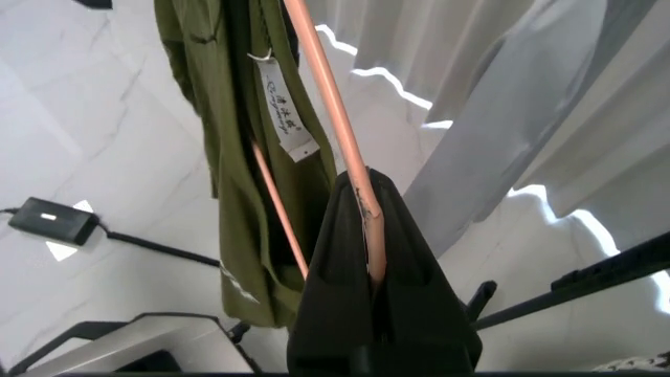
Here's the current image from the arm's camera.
[INFO] closer: the spot at pixel 7,152 or the spot at pixel 25,318: spot at pixel 25,318
[INFO] camera depth of the spot at pixel 126,239 (meters): 1.003
[INFO] the spot at pixel 81,184 compared to the spot at pixel 204,333, nearer: spot at pixel 204,333
